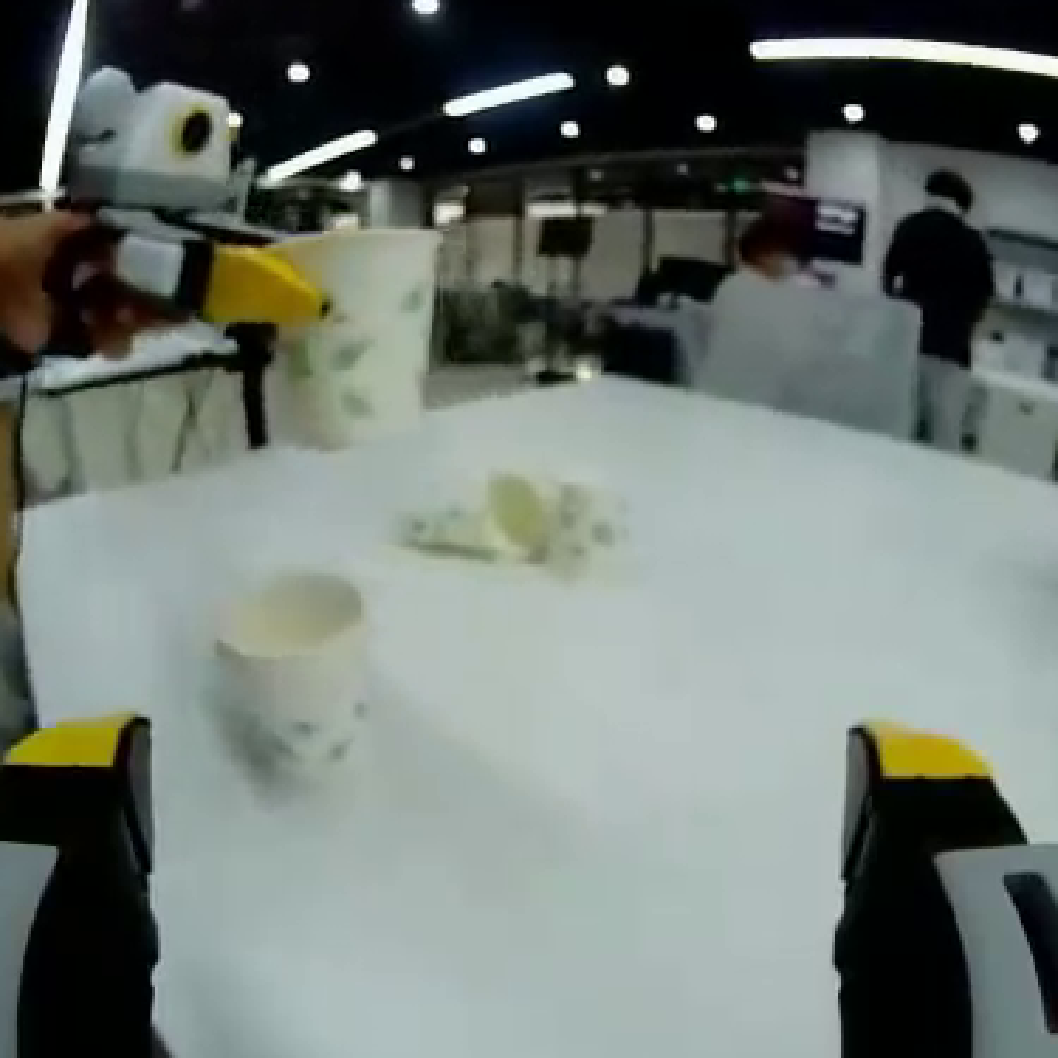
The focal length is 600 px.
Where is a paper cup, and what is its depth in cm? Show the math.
Location: (354, 371)
Opposite edges: (356, 229), (360, 441)
Size in pixels = sqrt((360 - 356)^2 + (441 - 229)^2) = 212 px
True size ≈ 8.0 cm
Depth = focal length * true size / size in pixels = 600 * 8.0 / 212 = 22.6 cm
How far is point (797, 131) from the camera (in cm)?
424.4
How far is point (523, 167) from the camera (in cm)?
525.9
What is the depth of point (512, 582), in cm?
46.9
